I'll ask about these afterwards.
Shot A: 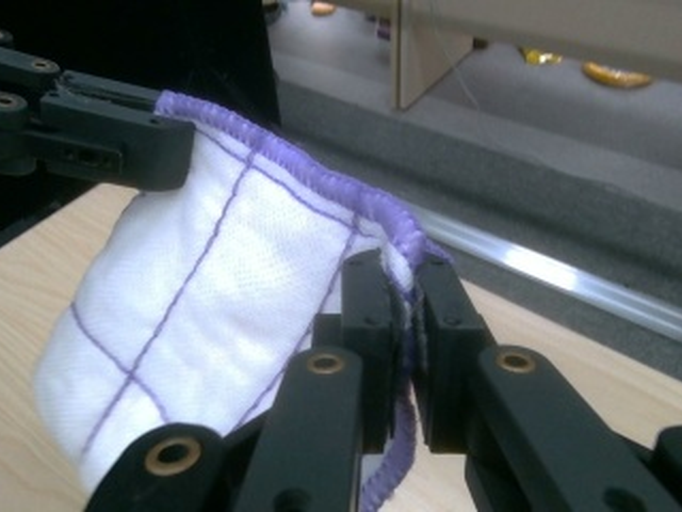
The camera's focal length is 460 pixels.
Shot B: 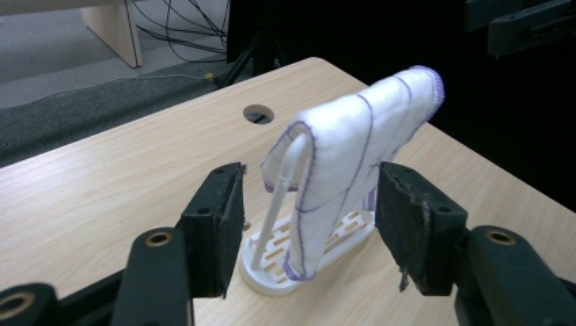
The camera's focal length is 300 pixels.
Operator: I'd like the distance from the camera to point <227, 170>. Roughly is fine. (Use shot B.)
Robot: 9 centimetres
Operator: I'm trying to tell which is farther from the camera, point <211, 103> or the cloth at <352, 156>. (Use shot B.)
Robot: point <211, 103>
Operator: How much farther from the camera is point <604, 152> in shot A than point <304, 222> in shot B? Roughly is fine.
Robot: 132 centimetres
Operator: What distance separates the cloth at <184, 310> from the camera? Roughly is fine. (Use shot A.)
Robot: 13 centimetres
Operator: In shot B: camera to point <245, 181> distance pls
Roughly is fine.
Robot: 37 centimetres
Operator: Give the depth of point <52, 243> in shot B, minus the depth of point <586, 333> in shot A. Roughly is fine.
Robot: -82 centimetres
